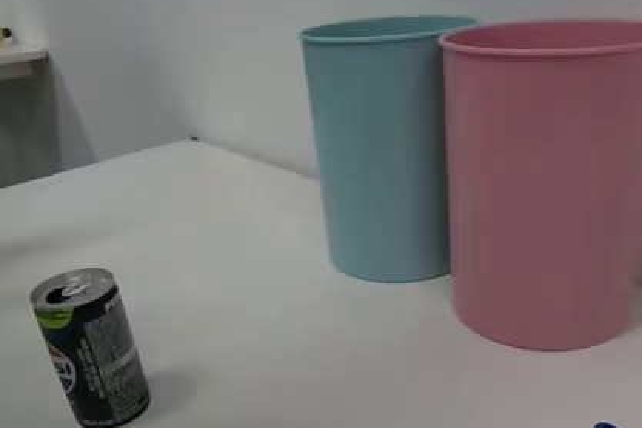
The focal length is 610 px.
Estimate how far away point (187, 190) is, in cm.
86.4
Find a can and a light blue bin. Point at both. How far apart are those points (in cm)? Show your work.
Can: at (93, 348), depth ≈ 38.7 cm
Light blue bin: at (384, 151), depth ≈ 51.7 cm
Offset in the image plane ≈ 24.5 cm
Depth offset = 51.7 - 38.7 = 13.0 cm
Distance = sqrt(offset in the image plane^2 + depth offset^2) = sqrt(24.5^2 + 13.0^2) = 27.7 cm
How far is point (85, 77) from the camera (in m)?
1.441
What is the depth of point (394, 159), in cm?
51.9
